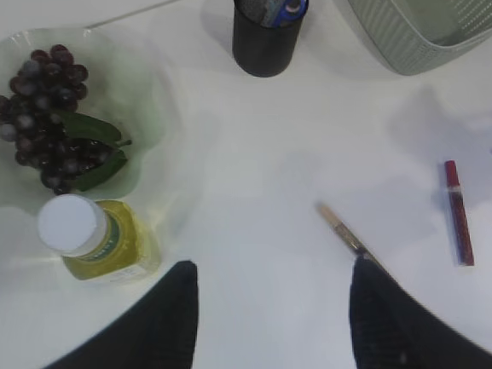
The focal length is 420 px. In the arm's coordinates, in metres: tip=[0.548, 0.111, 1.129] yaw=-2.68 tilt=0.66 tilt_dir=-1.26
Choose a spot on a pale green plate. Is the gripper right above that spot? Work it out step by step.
Pale green plate: pixel (157, 100)
Going straight down, the gripper lands at: (232, 297)
Gap right in the picture ≈ -0.093 m
Gap up in the picture ≈ 0.216 m
Picture right, in the arm's axes = (cos(yaw), sin(yaw)) = (cos(-2.68), sin(-2.68)) = (-0.895, -0.445)
Picture up, in the arm's axes = (-sin(yaw), cos(yaw)) = (0.445, -0.895)
Move = gap right × picture right + gap up × picture up = -0.093 × (-0.895, -0.445) + 0.216 × (0.445, -0.895) = (0.179, -0.152) m
Target = tip + move = (0.548, 0.111) + (0.179, -0.152) = (0.727, -0.041) m
Length of the move = √(0.179² + (-0.152)²) = 0.235 m
Lined up (within 0.02 m)? 0.235 ≥ 0.02, so no
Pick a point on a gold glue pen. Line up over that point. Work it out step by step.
Gold glue pen: pixel (345, 236)
Going straight down, the gripper lands at: (232, 297)
Gap right in the picture ≈ 0.131 m
Gap up in the picture ≈ 0.070 m
Picture right, in the arm's axes = (cos(yaw), sin(yaw)) = (cos(-2.68), sin(-2.68)) = (-0.895, -0.445)
Picture up, in the arm's axes = (-sin(yaw), cos(yaw)) = (0.445, -0.895)
Move = gap right × picture right + gap up × picture up = 0.131 × (-0.895, -0.445) + 0.070 × (0.445, -0.895) = (-0.086, -0.121) m
Target = tip + move = (0.548, 0.111) + (-0.086, -0.121) = (0.462, -0.010) m
Length of the move = √((-0.086)² + (-0.121)²) = 0.148 m
Lined up already (within 0.02 m)? 0.148 ≥ 0.02, so no
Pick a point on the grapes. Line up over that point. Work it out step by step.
Grapes: pixel (45, 112)
Going straight down, the gripper lands at: (232, 297)
Gap right in the picture ≈ -0.200 m
Gap up in the picture ≈ 0.183 m
Picture right, in the arm's axes = (cos(yaw), sin(yaw)) = (cos(-2.68), sin(-2.68)) = (-0.895, -0.445)
Picture up, in the arm's axes = (-sin(yaw), cos(yaw)) = (0.445, -0.895)
Move = gap right × picture right + gap up × picture up = -0.200 × (-0.895, -0.445) + 0.183 × (0.445, -0.895) = (0.260, -0.075) m
Target = tip + move = (0.548, 0.111) + (0.260, -0.075) = (0.808, 0.036) m
Length of the move = √(0.260² + (-0.075)²) = 0.271 m
Lined up already (within 0.02 m)? 0.271 ≥ 0.02, so no
